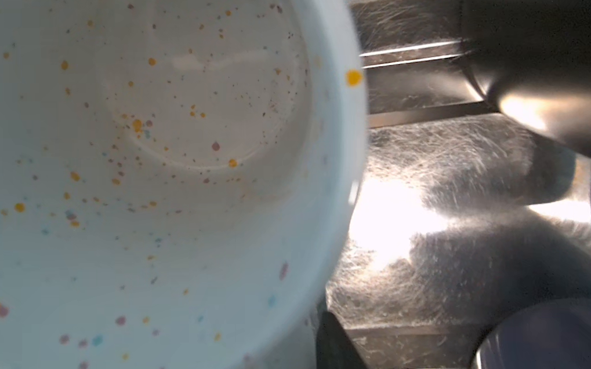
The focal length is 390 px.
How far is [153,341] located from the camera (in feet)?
0.24

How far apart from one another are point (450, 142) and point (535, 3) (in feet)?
0.20

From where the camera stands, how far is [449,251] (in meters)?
0.17

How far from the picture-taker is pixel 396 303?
177 mm

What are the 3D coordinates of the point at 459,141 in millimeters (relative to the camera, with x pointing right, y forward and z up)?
(60, 152, 16)

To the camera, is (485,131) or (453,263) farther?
(453,263)

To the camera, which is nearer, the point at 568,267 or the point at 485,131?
the point at 485,131

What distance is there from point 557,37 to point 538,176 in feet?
0.25

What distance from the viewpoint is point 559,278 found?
0.17 m

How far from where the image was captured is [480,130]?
0.494 feet

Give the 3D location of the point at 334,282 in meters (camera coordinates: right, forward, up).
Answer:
(0.015, 0.174, -0.036)

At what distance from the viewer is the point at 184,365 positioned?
67 mm

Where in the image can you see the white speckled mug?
(55, 75)

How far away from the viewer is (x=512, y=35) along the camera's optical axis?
4.25 inches

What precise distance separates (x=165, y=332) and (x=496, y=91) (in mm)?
119

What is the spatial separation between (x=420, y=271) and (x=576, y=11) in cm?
11.0

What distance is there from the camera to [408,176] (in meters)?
0.16

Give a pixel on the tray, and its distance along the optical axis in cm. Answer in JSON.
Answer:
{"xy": [410, 75], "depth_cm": 14.3}
